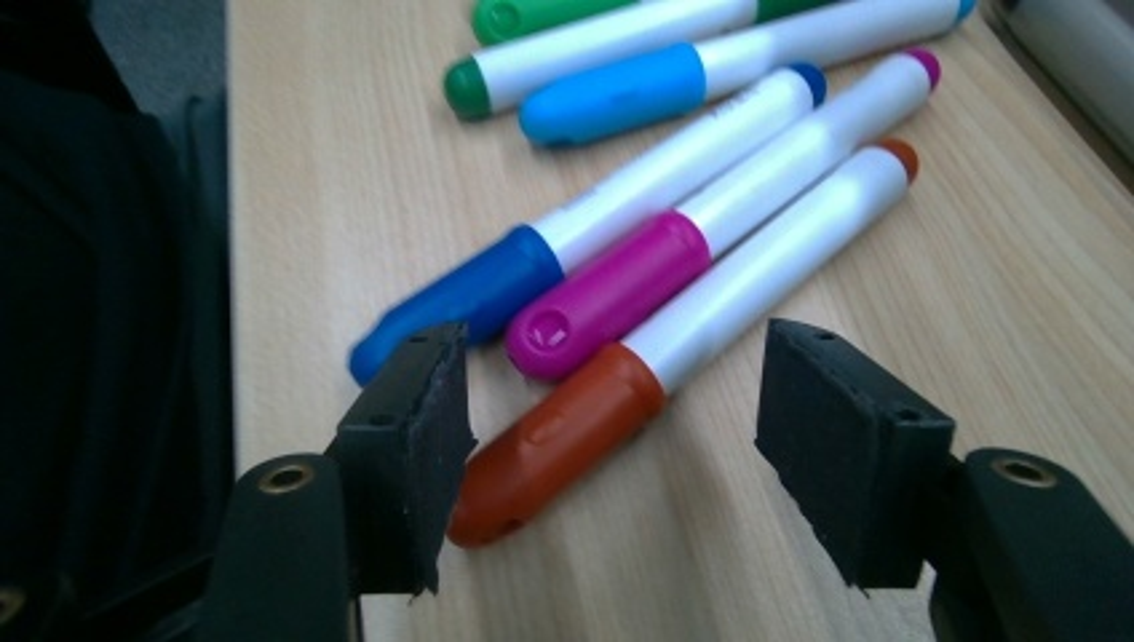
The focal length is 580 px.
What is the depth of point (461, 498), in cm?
10.3
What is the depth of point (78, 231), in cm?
16.3
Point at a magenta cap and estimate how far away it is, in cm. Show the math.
Location: (597, 306)
Opposite edges: (514, 364), (700, 233)
Size in the image = sqrt((700 - 514)^2 + (364 - 233)^2) = 228 px
Real size: about 4.8 cm
Depth = focal length * real size / size in the image = 580 * 4.8 / 228 = 12.2 cm
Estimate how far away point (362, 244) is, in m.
0.14
